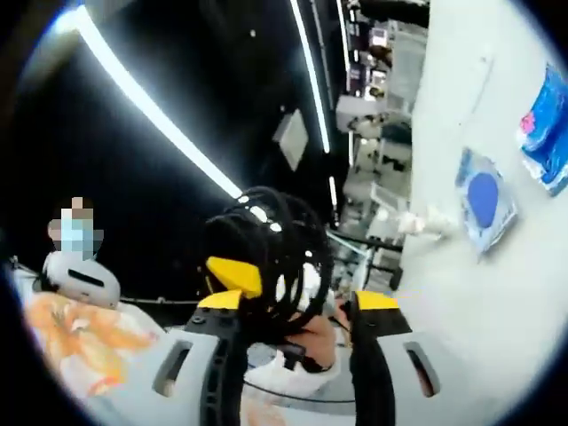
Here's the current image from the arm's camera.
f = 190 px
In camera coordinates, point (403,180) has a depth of 3814 mm.
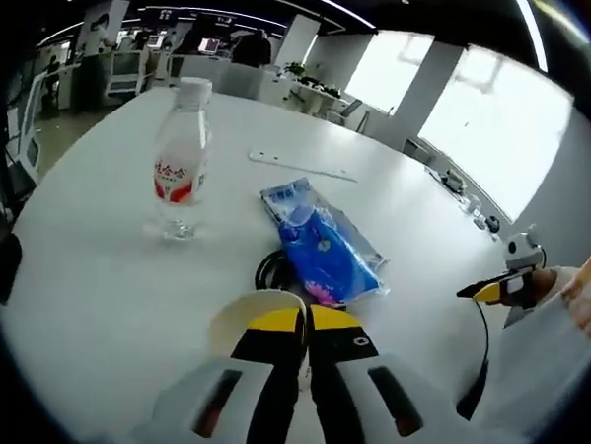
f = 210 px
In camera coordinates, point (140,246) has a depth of 194 mm.
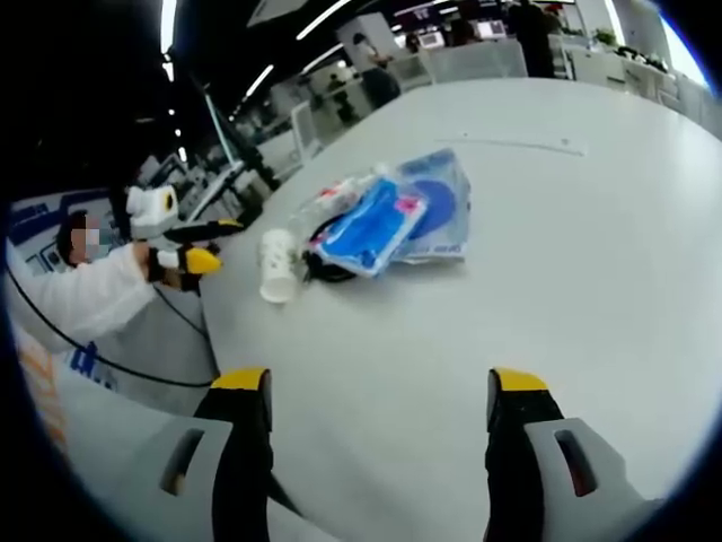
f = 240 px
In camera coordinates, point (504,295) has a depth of 183 mm.
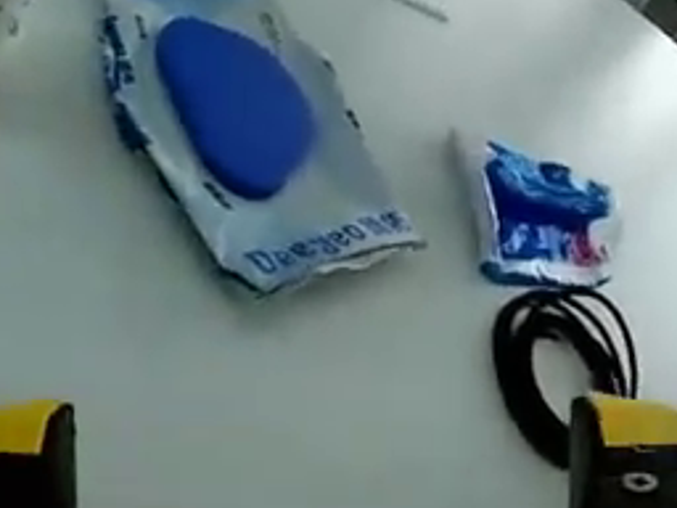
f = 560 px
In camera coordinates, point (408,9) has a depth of 436 mm.
